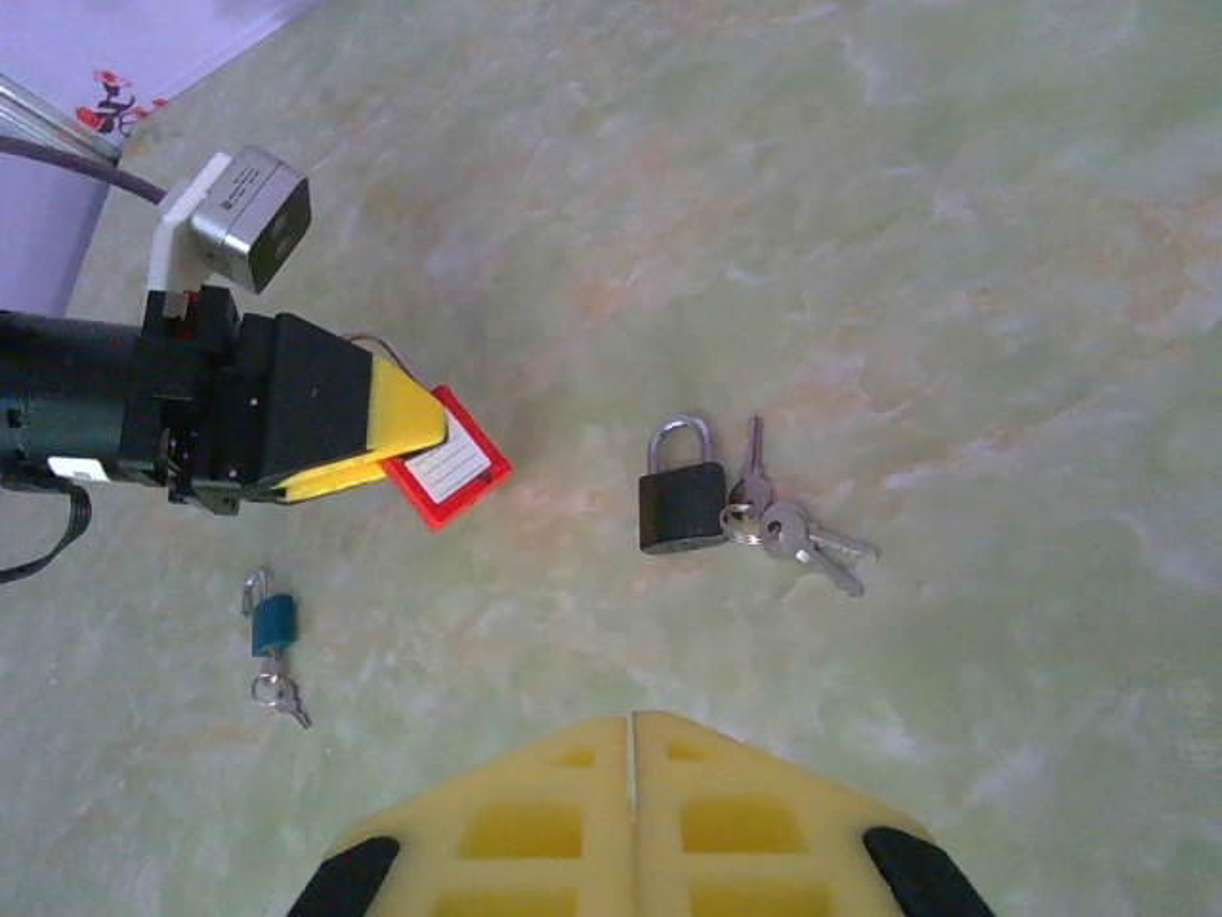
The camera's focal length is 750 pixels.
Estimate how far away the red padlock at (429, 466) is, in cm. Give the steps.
Actual span ~ 4.0 cm
Edge pixels: (401, 490), (479, 426)
Span in the image = sqrt((479 - 401)**2 + (490 - 426)**2) = 101 px
Depth = focal length * actual span / span in the image = 750 * 4.0 / 101 = 29.7 cm
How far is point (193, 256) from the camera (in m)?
0.270
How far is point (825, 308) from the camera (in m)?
0.273
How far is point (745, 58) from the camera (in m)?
0.335
